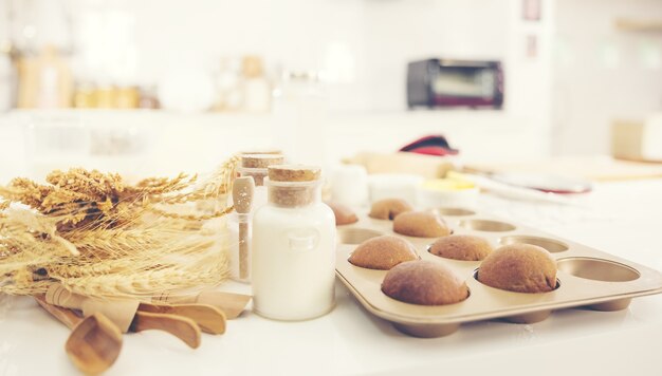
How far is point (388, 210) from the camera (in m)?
0.947
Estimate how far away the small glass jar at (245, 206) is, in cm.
67.1
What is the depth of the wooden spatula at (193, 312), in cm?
51.2
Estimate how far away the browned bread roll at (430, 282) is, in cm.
53.7
